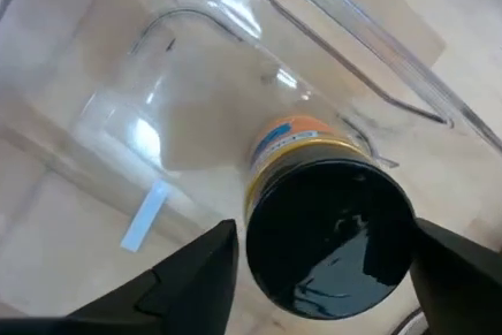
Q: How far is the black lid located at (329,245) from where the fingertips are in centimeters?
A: approx 0.8 centimeters
